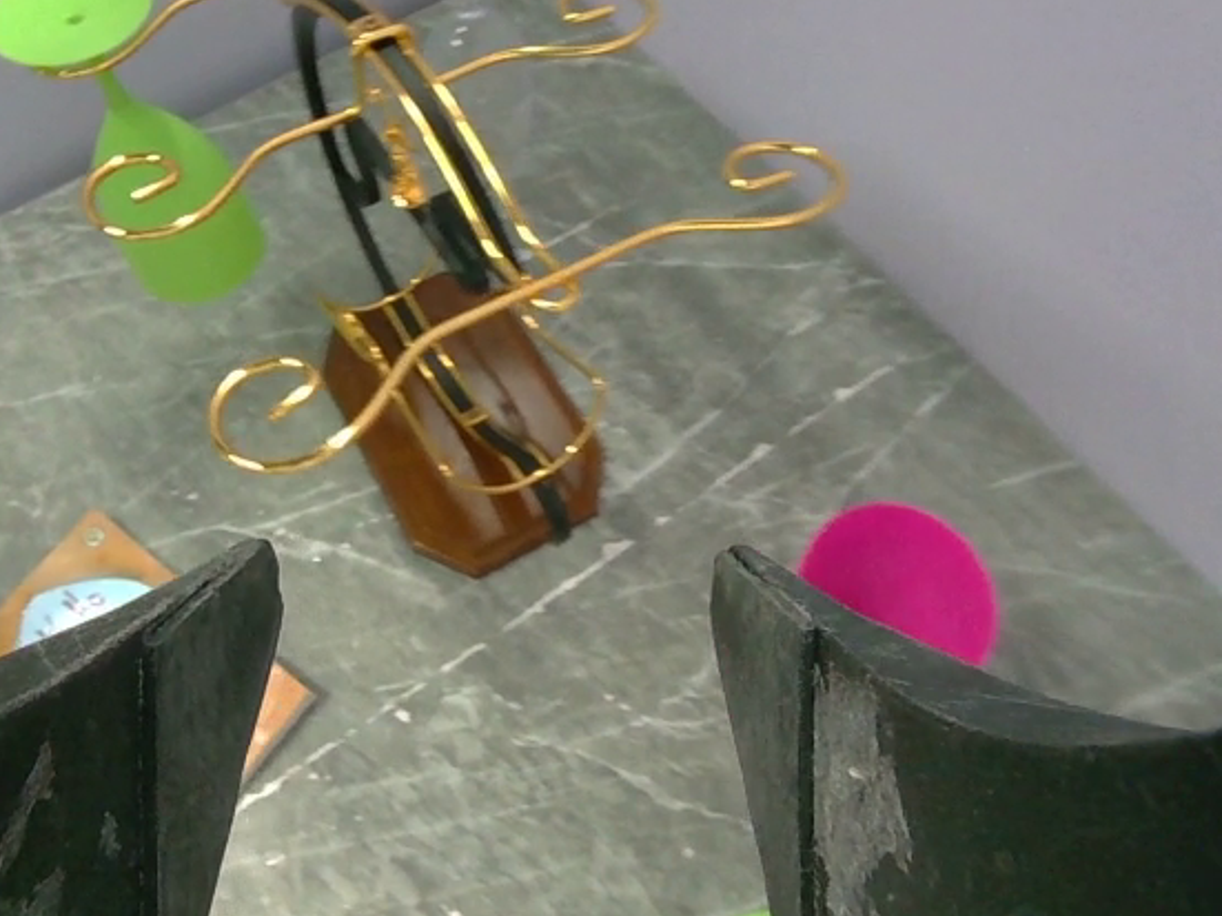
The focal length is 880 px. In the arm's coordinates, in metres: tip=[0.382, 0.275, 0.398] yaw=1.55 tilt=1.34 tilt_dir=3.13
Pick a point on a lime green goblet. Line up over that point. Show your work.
Lime green goblet: pixel (72, 12)
Spot straight below the gripper: (547, 785)
Offset right in the picture ≈ -0.209 m
Offset up in the picture ≈ 0.306 m
Picture right, in the arm's axes = (cos(yaw), sin(yaw)) = (cos(1.55), sin(1.55)) = (0.021, 1.000)
Picture up, in the arm's axes = (-sin(yaw), cos(yaw)) = (-1.000, 0.021)
Move = offset right × picture right + offset up × picture up = -0.209 × (0.021, 1.000) + 0.306 × (-1.000, 0.021) = (-0.310, -0.203) m
New position = tip + move = (0.382, 0.275) + (-0.310, -0.203) = (0.072, 0.072) m
Length of the move = √((-0.310)² + (-0.203)²) = 0.371 m
Lined up before moving (within 0.02 m)? 0.371 ≥ 0.02, so no
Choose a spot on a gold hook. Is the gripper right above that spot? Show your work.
Gold hook: pixel (387, 393)
Spot straight below the gripper: (547, 785)
Offset right in the picture ≈ -0.045 m
Offset up in the picture ≈ 0.088 m
Picture right, in the arm's axes = (cos(yaw), sin(yaw)) = (cos(1.55), sin(1.55)) = (0.021, 1.000)
Picture up, in the arm's axes = (-sin(yaw), cos(yaw)) = (-1.000, 0.021)
Move = offset right × picture right + offset up × picture up = -0.045 × (0.021, 1.000) + 0.088 × (-1.000, 0.021) = (-0.089, -0.043) m
New position = tip + move = (0.382, 0.275) + (-0.089, -0.043) = (0.293, 0.232) m
Length of the move = √((-0.089)² + (-0.043)²) = 0.099 m
Lined up (within 0.02 m)? 0.099 ≥ 0.02, so no
